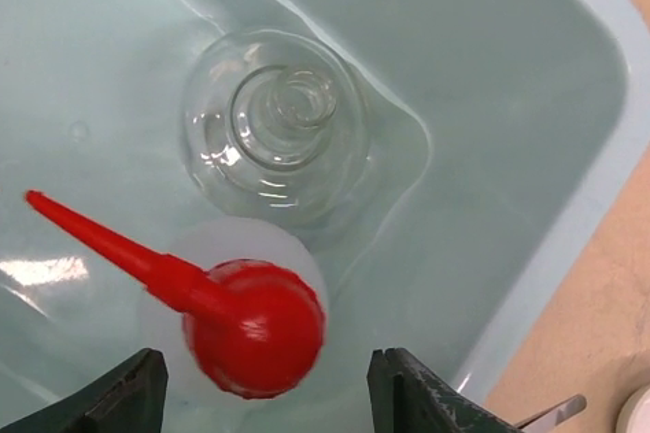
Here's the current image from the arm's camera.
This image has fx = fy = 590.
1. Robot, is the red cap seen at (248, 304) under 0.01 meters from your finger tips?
no
